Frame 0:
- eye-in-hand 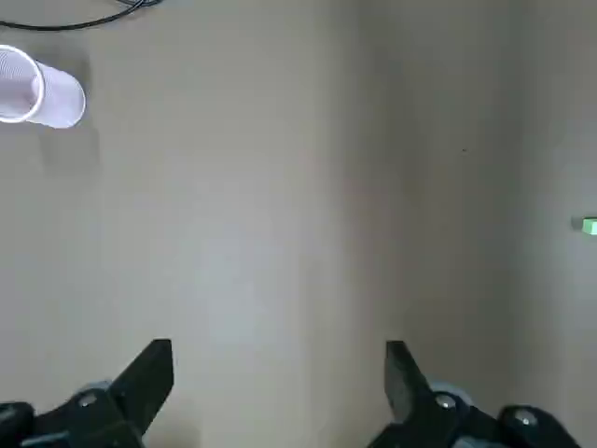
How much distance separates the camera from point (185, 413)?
24.7 inches
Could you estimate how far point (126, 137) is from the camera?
22.0 inches
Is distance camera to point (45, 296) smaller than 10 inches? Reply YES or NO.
NO
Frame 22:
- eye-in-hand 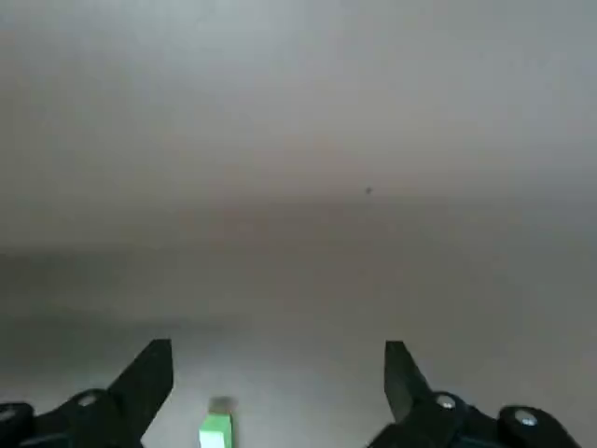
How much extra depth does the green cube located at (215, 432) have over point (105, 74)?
2.1 inches
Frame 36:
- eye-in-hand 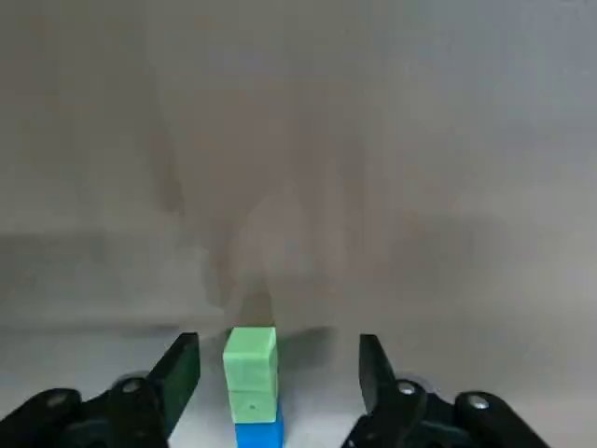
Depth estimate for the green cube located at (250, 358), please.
5.6 inches
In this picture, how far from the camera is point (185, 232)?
6.0 inches
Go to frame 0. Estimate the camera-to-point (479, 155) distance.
21.7 inches
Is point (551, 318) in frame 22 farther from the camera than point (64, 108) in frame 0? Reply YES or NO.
NO
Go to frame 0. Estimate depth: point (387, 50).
21.0 inches
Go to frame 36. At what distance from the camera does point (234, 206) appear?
5.9 inches
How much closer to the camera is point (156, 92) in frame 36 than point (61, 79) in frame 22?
4.2 inches
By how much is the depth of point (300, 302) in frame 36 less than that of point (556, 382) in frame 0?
17.3 inches
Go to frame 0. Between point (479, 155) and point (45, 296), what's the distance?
29.0 inches
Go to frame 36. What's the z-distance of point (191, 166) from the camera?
5.6 inches
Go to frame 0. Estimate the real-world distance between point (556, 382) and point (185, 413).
25.0 inches
